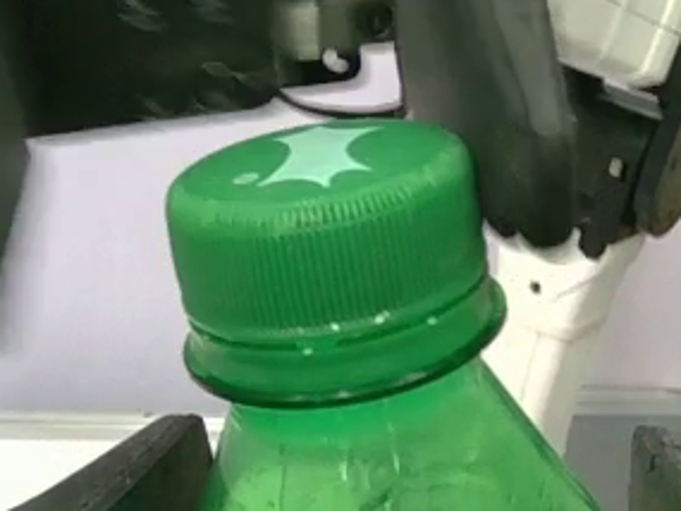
Question: Estimate the real-world distance between the spot at pixel (139, 273) and the spot at pixel (342, 206). Measure in inches. Round it. Number only.
Answer: 31

Question: Estimate the real-world distance between the spot at pixel (77, 161) and the spot at pixel (228, 180). Measure in inches. Round it. Number only.
Answer: 30

Question: How far away does the spot at pixel (77, 161) sit from the point where this was shot (inches)? Round it. Number only.
Answer: 32

Question: Please report the distance between the lens and the spot at pixel (228, 180). Measure in inches. Round it. Number only.
Answer: 4

Question: Determine whether the spot at pixel (342, 206) is positioned at a distance of less than 8.4 inches from the camera. Reply YES or NO.
Answer: YES.

